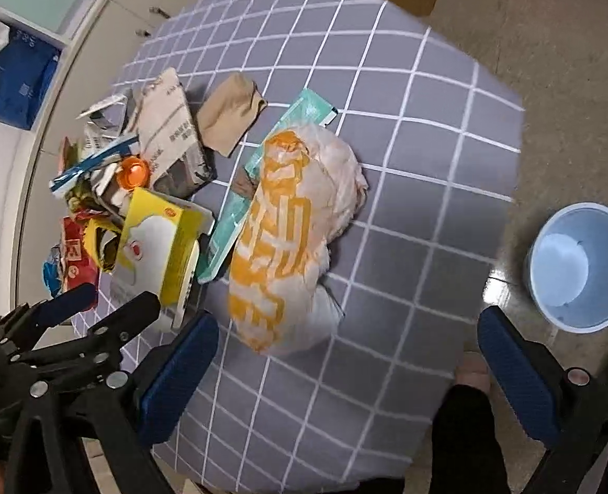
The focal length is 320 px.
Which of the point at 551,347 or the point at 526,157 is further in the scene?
the point at 526,157

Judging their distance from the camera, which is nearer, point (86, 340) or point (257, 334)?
point (86, 340)

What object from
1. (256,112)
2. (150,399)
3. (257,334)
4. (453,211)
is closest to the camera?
(150,399)

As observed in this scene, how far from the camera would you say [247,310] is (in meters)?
0.182

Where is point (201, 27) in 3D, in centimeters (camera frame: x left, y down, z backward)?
(13.1, -25.1, -30.3)

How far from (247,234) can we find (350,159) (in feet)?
0.225

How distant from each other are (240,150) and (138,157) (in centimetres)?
11.8

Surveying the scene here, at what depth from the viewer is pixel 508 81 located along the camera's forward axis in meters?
0.734

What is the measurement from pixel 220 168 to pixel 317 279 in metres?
0.125

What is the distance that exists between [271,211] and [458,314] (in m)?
0.111

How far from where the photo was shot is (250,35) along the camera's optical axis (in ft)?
0.833

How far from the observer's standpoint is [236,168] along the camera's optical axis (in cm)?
24.1

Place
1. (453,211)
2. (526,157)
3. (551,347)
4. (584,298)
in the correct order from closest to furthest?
(453,211)
(584,298)
(551,347)
(526,157)

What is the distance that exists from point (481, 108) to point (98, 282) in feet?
1.435

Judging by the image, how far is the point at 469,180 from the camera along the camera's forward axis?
15.4 cm

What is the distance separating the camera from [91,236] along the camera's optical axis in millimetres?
279

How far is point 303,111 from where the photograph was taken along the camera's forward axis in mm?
207

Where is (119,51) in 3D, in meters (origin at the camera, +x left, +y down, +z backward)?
(0.479, -0.460, -0.593)

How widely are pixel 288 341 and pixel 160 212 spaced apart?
0.408 ft

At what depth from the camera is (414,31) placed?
176 millimetres

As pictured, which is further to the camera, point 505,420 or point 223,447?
point 505,420

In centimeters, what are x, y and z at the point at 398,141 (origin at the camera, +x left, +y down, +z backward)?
(-5.5, -6.2, -17.6)

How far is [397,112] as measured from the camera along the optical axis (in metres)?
0.177
